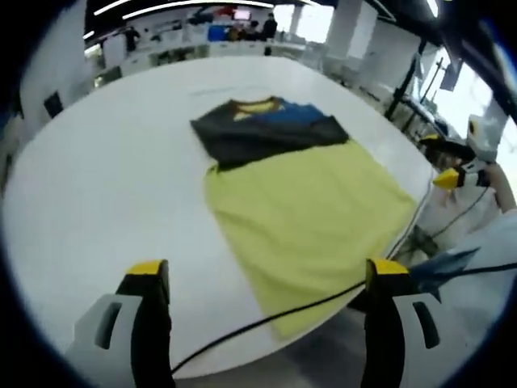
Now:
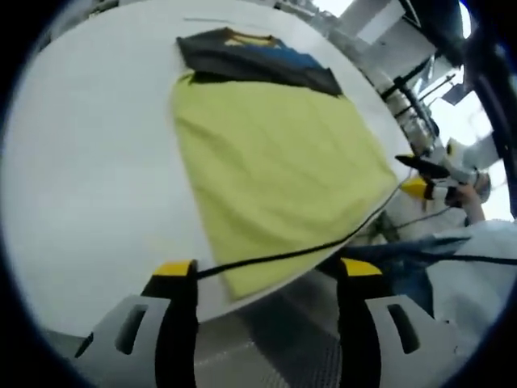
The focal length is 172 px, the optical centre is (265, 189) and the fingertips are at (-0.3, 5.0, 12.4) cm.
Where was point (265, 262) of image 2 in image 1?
[304, 309]
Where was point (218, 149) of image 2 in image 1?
[252, 231]
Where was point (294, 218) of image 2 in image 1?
[321, 271]
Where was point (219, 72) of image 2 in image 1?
[238, 158]
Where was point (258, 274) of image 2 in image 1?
[300, 318]
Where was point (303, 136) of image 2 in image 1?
[320, 199]
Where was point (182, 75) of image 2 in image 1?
[208, 167]
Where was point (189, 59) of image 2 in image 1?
[209, 147]
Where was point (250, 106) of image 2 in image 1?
[271, 185]
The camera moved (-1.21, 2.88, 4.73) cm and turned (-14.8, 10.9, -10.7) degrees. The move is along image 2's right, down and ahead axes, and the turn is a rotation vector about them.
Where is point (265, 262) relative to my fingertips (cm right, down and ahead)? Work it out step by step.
Same point in image 1: (304, 309)
Lens distortion: too large to triangulate
Depth ≈ 13.9 cm
Right of the camera ≈ 0.0 cm
Down from the camera ≈ 6.3 cm
From the fingertips = (right, down, depth) - fingertips = (0.0, 6.3, 13.9) - (-0.3, 5.0, 12.4) = (0.3, 1.3, 1.5) cm
Would the fingertips close on that exact spot? maybe
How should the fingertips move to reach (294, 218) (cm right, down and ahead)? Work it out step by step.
Same point in image 1: (321, 271)
Lens distortion: too large to triangulate
Depth ≈ 16.5 cm
Right of the camera = (x - centre x) × depth / focal length = (294 - 265) × 16.5 / 172 = 2.8 cm
Down from the camera = (y - centre y) × depth / focal length = (218 - 189) × 16.5 / 172 = 2.8 cm
From the fingertips = (right, down, depth) - fingertips = (2.8, 2.8, 16.5) - (-0.3, 5.0, 12.4) = (3.1, -2.2, 4.1) cm
Would the fingertips close on that exact spot? no
